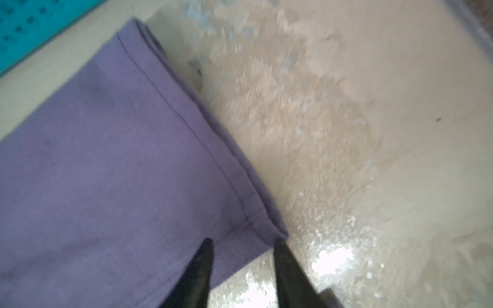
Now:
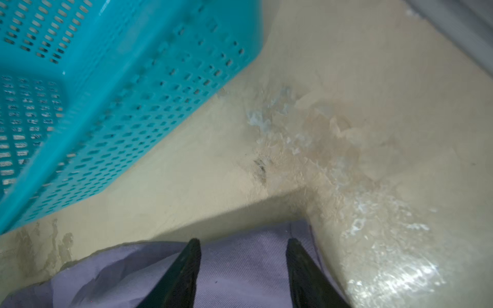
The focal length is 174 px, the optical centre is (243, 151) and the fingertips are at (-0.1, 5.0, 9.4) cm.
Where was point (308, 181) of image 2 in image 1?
[252, 83]
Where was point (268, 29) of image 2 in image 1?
out of view
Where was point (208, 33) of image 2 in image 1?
out of view
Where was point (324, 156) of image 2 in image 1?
[270, 53]
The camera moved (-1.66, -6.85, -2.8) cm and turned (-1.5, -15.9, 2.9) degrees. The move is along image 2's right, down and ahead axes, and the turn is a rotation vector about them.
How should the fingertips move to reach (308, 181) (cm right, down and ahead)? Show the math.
Match in image 1: (252, 83)
Lens distortion: small
Corrected for the turn = (252, 83) rotated by (1.5, 15.9, -2.9) degrees = (299, 72)
Shift in y = 72 - 181 = -109 px
Pixels from centre = 72 - 151 = -79 px
Depth = (focal length * move down - pixels from centre * move ahead) / shift = (174 * (-6.85) - (-79) * (-2.8)) / (-109) = (-1191.9 - 221.2) / (-109) = -1413.1 / (-109) = 13.0 cm
Right of the camera = (x - centre x) * depth / focal length = (308 - 243) * 13.0 / 174 = 4.9 cm
Down from the camera = (y - centre y) * depth / focal length = (181 - 151) * 13.0 / 174 = 2.2 cm
From the fingertips = (right, down, depth) - fingertips = (4.9, 2.2, 13.0) - (-0.1, 5.0, 9.4) = (5.0, -2.8, 3.6) cm
Would closing now pinch that exact spot? no
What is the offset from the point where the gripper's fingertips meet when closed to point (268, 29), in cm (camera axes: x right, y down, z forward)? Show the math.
Match in image 1: out of view, so can't triangulate
Depth: about 14.8 cm
Right of the camera: about 2.2 cm
Down from the camera: about -9.8 cm
From the fingertips = (right, down, depth) - fingertips = (2.2, -9.8, 14.8) - (-0.1, 5.0, 9.4) = (2.3, -14.8, 5.4) cm
Would closing now pinch that exact spot? no
